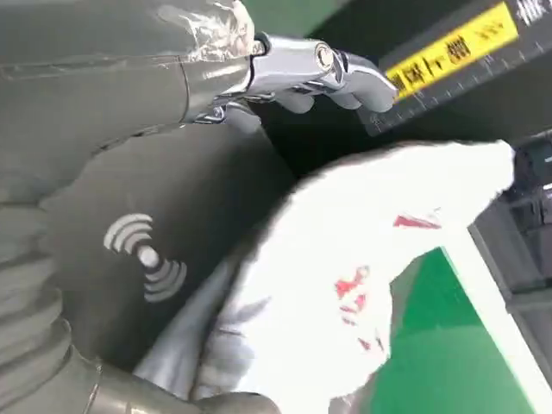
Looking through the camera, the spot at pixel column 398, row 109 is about 10.5 in away.
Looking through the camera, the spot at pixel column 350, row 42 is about 10.3 in away.
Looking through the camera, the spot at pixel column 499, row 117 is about 9.1 in away.
